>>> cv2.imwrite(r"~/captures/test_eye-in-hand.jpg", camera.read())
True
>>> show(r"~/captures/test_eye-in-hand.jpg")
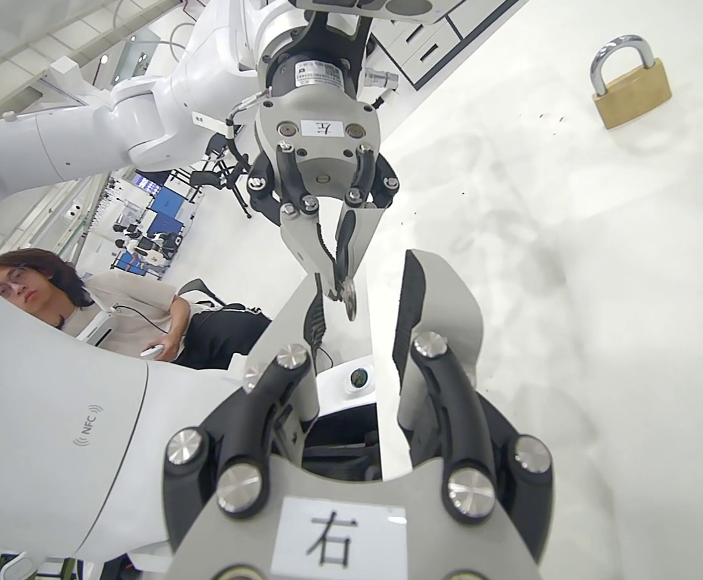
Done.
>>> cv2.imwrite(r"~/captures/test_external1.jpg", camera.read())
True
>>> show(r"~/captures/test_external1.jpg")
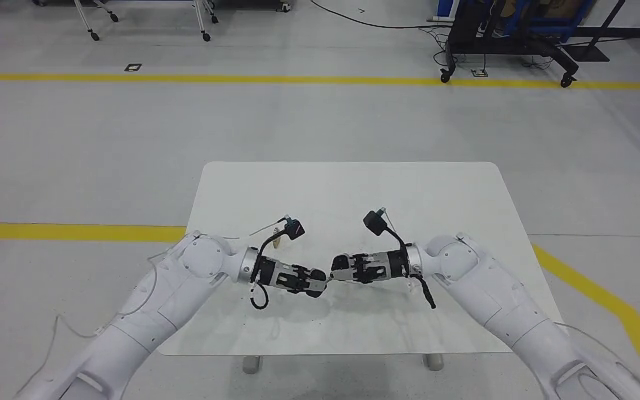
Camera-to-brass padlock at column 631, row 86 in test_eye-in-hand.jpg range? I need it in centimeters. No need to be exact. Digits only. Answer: 20
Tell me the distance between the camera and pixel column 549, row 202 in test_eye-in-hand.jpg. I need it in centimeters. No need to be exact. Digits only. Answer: 24
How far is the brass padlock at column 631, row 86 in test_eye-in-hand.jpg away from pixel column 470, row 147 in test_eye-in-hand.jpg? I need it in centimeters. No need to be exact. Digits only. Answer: 15
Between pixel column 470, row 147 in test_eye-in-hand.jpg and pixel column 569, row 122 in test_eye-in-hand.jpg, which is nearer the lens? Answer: pixel column 569, row 122 in test_eye-in-hand.jpg
